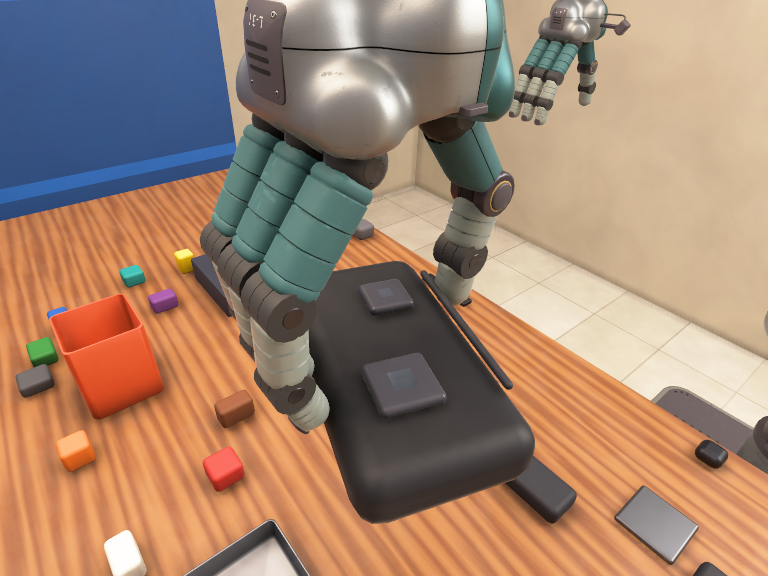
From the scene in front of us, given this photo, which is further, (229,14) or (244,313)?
(229,14)

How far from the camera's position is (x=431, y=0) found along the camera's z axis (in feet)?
0.65

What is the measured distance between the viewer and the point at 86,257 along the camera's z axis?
3.429 ft

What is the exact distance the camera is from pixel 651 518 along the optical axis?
23.22 inches

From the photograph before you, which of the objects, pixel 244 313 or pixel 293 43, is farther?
pixel 244 313

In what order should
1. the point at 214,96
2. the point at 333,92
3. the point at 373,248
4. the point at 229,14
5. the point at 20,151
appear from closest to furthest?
the point at 333,92, the point at 373,248, the point at 20,151, the point at 214,96, the point at 229,14

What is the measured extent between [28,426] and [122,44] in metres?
1.00

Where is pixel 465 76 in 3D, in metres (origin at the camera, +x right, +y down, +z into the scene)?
(0.036, -0.093, 0.215)

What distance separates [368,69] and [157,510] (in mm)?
591

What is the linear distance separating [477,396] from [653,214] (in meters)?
2.19

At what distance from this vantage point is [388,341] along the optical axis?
34.9 centimetres

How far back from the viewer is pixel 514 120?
253.3 cm

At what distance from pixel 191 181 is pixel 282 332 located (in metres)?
1.29

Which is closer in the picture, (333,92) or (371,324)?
(333,92)

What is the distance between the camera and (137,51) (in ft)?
4.16

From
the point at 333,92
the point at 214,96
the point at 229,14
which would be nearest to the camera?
the point at 333,92

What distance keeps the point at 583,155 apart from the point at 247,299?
7.816 feet

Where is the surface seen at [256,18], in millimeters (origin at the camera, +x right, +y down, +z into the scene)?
(-55, -115, 208)

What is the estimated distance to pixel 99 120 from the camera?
1286 mm

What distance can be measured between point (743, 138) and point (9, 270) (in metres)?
2.29

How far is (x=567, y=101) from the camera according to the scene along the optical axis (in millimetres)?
2271

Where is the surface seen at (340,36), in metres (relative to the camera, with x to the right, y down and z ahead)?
(-0.018, -0.106, 0.205)

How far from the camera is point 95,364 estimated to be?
65.0 cm
